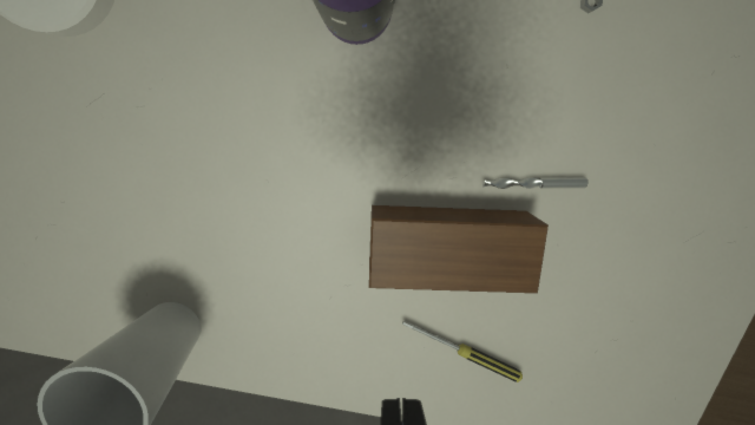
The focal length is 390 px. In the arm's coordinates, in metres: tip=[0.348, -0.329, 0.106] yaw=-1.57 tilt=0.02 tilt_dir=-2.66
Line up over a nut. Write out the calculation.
Nut: pixel (589, 7)
Spot straight below the gripper: (386, 260)
Offset right in the picture ≈ 0.146 m
Offset up in the picture ≈ 0.181 m
Picture right, in the arm's axes = (cos(yaw), sin(yaw)) = (cos(-1.57), sin(-1.57)) = (0.001, -1.000)
Picture up, in the arm's axes = (-sin(yaw), cos(yaw)) = (1.000, 0.001)
Move = offset right × picture right + offset up × picture up = 0.146 × (0.001, -1.000) + 0.181 × (1.000, 0.001) = (0.181, -0.146) m
Target = tip + move = (0.348, -0.329) + (0.181, -0.146) = (0.529, -0.475) m
Distance to move = √(0.181² + (-0.146)²) = 0.233 m
Lined up before moving (within 0.02 m)? 0.233 ≥ 0.02, so no
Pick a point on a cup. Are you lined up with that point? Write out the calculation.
Cup: pixel (129, 360)
Spot straight below the gripper: (386, 260)
Offset right in the picture ≈ -0.170 m
Offset up in the picture ≈ -0.052 m
Picture right, in the arm's axes = (cos(yaw), sin(yaw)) = (cos(-1.57), sin(-1.57)) = (0.001, -1.000)
Picture up, in the arm's axes = (-sin(yaw), cos(yaw)) = (1.000, 0.001)
Move = offset right × picture right + offset up × picture up = -0.170 × (0.001, -1.000) + (-0.052) × (1.000, 0.001) = (-0.052, 0.170) m
Target = tip + move = (0.348, -0.329) + (-0.052, 0.170) = (0.296, -0.159) m
Distance to move = √((-0.052)² + 0.170²) = 0.178 m
Lined up (within 0.02 m)? 0.178 ≥ 0.02, so no
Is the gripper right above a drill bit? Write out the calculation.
Drill bit: pixel (539, 183)
Spot straight below the gripper: (386, 260)
Offset right in the picture ≈ 0.124 m
Offset up in the picture ≈ 0.052 m
Picture right, in the arm's axes = (cos(yaw), sin(yaw)) = (cos(-1.57), sin(-1.57)) = (0.001, -1.000)
Picture up, in the arm's axes = (-sin(yaw), cos(yaw)) = (1.000, 0.001)
Move = offset right × picture right + offset up × picture up = 0.124 × (0.001, -1.000) + 0.052 × (1.000, 0.001) = (0.052, -0.124) m
Target = tip + move = (0.348, -0.329) + (0.052, -0.124) = (0.400, -0.453) m
Distance to move = √(0.052² + (-0.124)²) = 0.134 m
Lined up (within 0.02 m)? 0.134 ≥ 0.02, so no
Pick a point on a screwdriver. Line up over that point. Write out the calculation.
Screwdriver: pixel (476, 355)
Spot straight below the gripper: (386, 260)
Offset right in the picture ≈ 0.082 m
Offset up in the picture ≈ -0.103 m
Picture right, in the arm's axes = (cos(yaw), sin(yaw)) = (cos(-1.57), sin(-1.57)) = (0.001, -1.000)
Picture up, in the arm's axes = (-sin(yaw), cos(yaw)) = (1.000, 0.001)
Move = offset right × picture right + offset up × picture up = 0.082 × (0.001, -1.000) + (-0.103) × (1.000, 0.001) = (-0.103, -0.082) m
Target = tip + move = (0.348, -0.329) + (-0.103, -0.082) = (0.245, -0.411) m
Distance to move = √((-0.103)² + (-0.082)²) = 0.132 m
Lined up before moving (within 0.02 m)? 0.132 ≥ 0.02, so no
